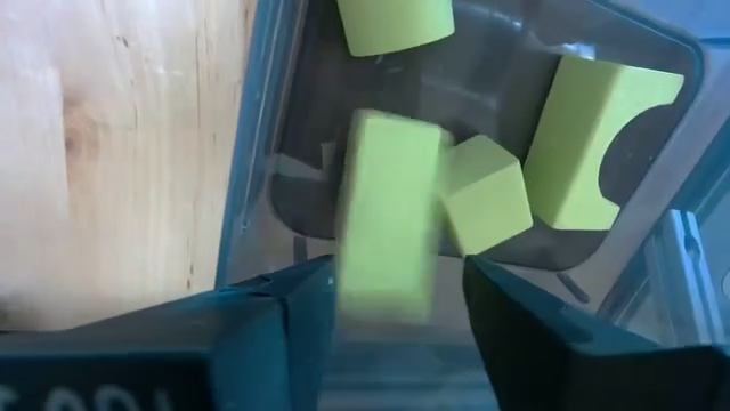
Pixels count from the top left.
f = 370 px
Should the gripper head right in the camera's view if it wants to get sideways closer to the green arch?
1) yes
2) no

1

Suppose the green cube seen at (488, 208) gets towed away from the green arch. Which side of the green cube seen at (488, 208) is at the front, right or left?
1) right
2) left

2

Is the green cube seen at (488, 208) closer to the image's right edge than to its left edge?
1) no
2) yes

2

